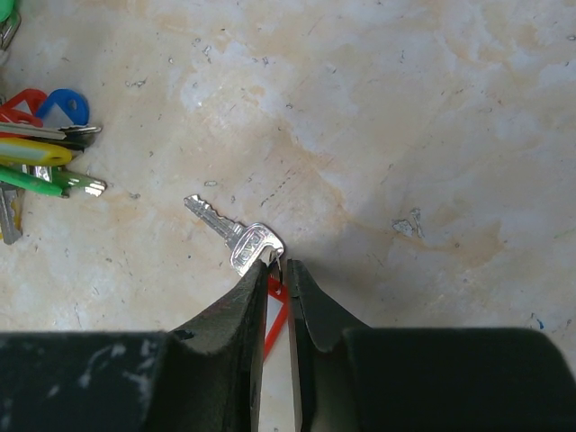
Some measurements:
point column 265, row 148 depth (from camera) - 152mm
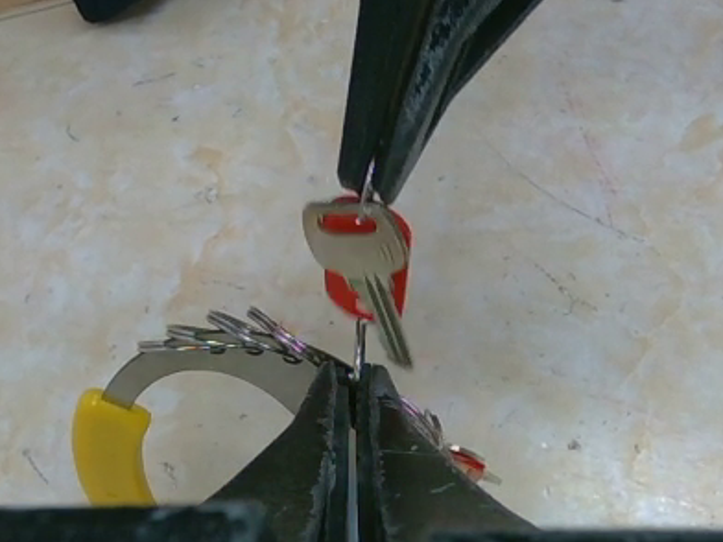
point column 355, row 236 depth (from camera) - 163mm
